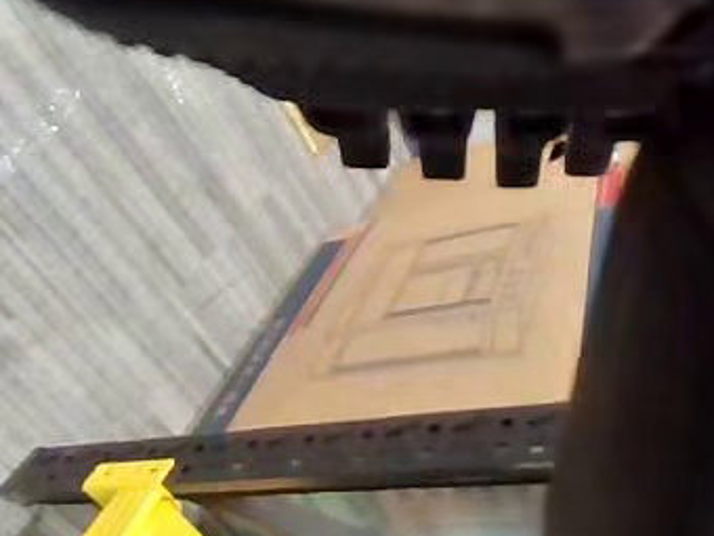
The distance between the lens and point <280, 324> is 0.999 m.
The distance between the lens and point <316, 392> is 0.805 m.
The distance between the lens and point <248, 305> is 1.090 m.
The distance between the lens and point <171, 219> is 0.991 m.
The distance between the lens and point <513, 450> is 0.421 m.
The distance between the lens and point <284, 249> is 1.183 m.
